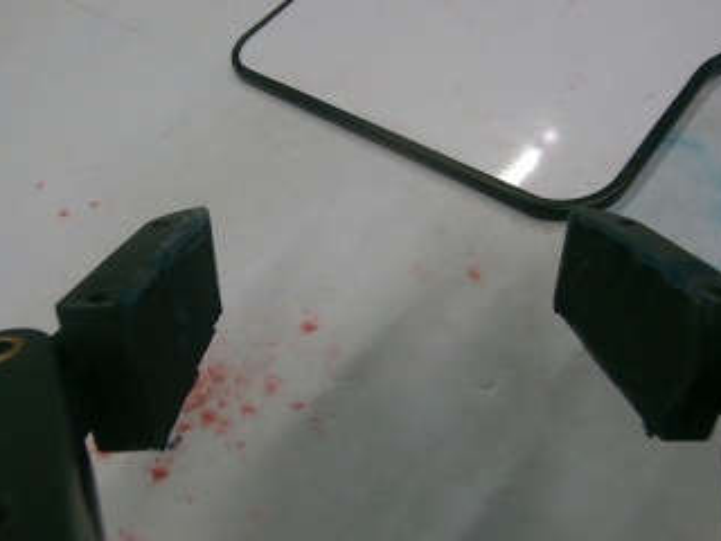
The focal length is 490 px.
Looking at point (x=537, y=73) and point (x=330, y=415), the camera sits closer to point (x=330, y=415).
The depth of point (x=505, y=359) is 5 inches.
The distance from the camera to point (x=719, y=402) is 3 inches.
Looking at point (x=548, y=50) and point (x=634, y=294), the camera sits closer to point (x=634, y=294).
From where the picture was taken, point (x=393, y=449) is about 4 inches away.
